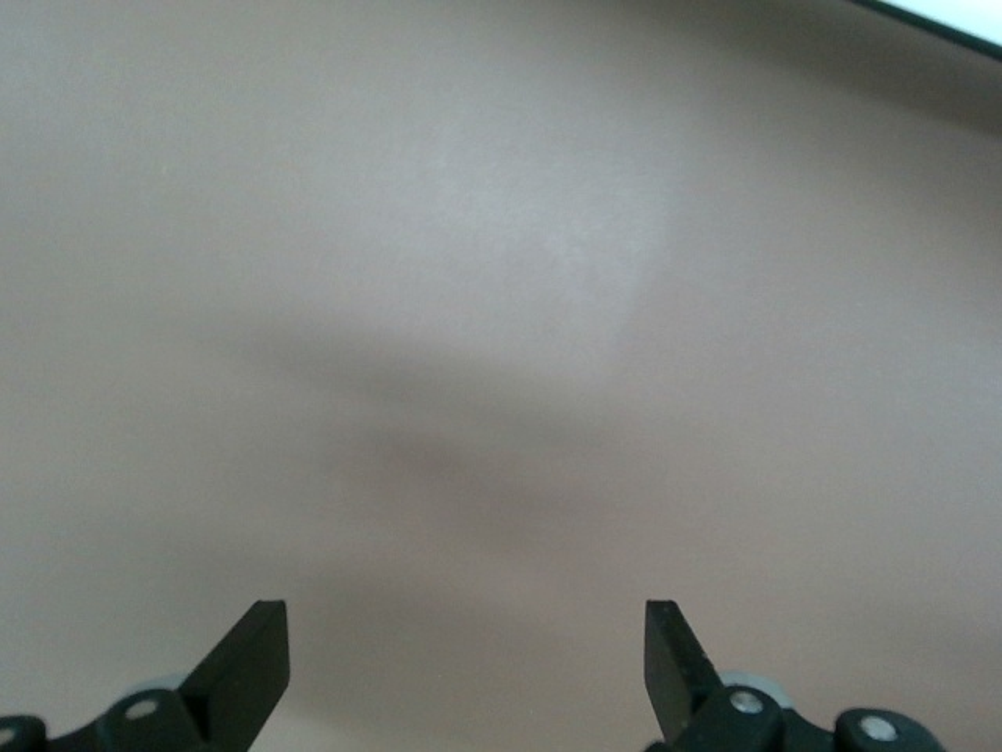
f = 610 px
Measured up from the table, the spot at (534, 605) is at 0 cm.
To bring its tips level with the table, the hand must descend 35 cm.
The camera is 50 cm above the table.
